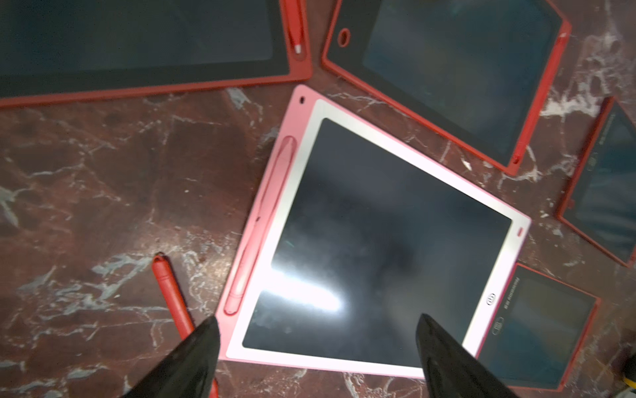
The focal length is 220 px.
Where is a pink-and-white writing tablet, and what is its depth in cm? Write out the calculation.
Position in the image: (385, 220)
Opposite edges: (346, 371), (424, 155)
Apparent size = sqrt((424 - 346)^2 + (371 - 155)^2) = 230 px
True size ≈ 18.9 cm
Distance = focal length * true size / apparent size = 220 * 18.9 / 230 = 18.1 cm
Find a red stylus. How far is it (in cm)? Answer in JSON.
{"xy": [172, 296], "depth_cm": 14.3}
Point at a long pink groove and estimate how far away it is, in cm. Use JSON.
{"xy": [261, 227], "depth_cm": 15.5}
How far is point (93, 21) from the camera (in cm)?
11.2
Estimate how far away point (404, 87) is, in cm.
17.1
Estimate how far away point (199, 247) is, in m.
0.147
